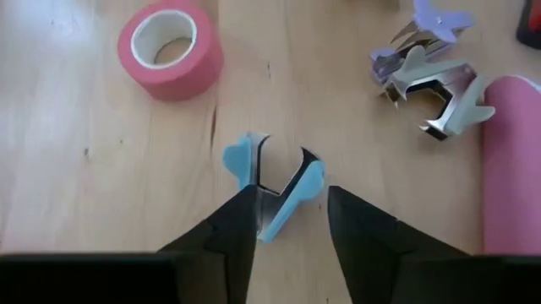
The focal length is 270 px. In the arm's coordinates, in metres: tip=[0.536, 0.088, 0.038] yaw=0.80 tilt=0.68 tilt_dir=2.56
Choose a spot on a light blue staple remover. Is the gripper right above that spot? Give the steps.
Light blue staple remover: at (279, 203)
Going straight down, the gripper lands at: (298, 203)
Error right in the picture: about -0.010 m
Error up in the picture: about 0.000 m
Picture right, in the arm's axes = (cos(yaw), sin(yaw)) = (cos(0.80), sin(0.80)) = (0.697, 0.717)
Picture up, in the arm's axes = (-sin(yaw), cos(yaw)) = (-0.717, 0.697)
Move = error right * picture right + error up * picture up = -0.010 * (0.697, 0.717) + 0.000 * (-0.717, 0.697) = (-0.007, -0.007) m
Goal = tip + move = (0.536, 0.088) + (-0.007, -0.007) = (0.529, 0.081) m
Length of the move = sqrt((-0.007)^2 + (-0.007)^2) = 0.010 m
Lined up (within 0.02 m)? 0.010 < 0.02, so yes
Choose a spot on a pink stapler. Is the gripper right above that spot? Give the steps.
Pink stapler: at (511, 148)
Going straight down, the gripper lands at: (298, 203)
Error right in the picture: about 0.099 m
Error up in the picture: about 0.023 m
Picture right, in the arm's axes = (cos(yaw), sin(yaw)) = (cos(0.80), sin(0.80)) = (0.697, 0.717)
Picture up, in the arm's axes = (-sin(yaw), cos(yaw)) = (-0.717, 0.697)
Move = error right * picture right + error up * picture up = 0.099 * (0.697, 0.717) + 0.023 * (-0.717, 0.697) = (0.053, 0.087) m
Goal = tip + move = (0.536, 0.088) + (0.053, 0.087) = (0.589, 0.175) m
Length of the move = sqrt(0.053^2 + 0.087^2) = 0.102 m
Lined up (within 0.02 m)? 0.102 >= 0.02, so no
